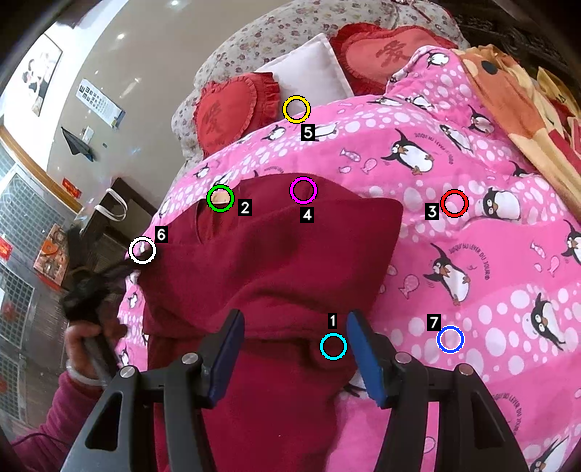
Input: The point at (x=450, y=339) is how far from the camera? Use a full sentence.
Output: The estimated depth of the point at (x=450, y=339) from the camera is 5.5 inches.
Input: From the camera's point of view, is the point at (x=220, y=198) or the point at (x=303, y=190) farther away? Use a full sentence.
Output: From the camera's viewpoint, the farther of the point at (x=303, y=190) and the point at (x=220, y=198) is the point at (x=220, y=198).
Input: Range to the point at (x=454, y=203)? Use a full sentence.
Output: The camera sees the point at (x=454, y=203) at a depth of 6.7 inches.
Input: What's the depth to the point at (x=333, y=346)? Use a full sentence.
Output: From where the picture was taken, the point at (x=333, y=346) is about 5.9 inches away.
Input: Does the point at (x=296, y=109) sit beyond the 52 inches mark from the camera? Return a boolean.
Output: False
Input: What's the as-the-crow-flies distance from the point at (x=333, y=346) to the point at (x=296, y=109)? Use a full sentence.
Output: The actual distance between the point at (x=333, y=346) and the point at (x=296, y=109) is close to 25.7 inches.
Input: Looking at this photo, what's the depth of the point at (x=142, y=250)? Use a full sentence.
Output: By my estimate, the point at (x=142, y=250) is 18.2 inches from the camera.
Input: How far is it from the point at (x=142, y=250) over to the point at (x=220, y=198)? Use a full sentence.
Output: Measured in 3D, the distance from the point at (x=142, y=250) to the point at (x=220, y=198) is 12.6 inches.
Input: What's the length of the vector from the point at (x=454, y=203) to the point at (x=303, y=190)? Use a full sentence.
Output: The segment joining the point at (x=454, y=203) and the point at (x=303, y=190) has a length of 5.9 inches.
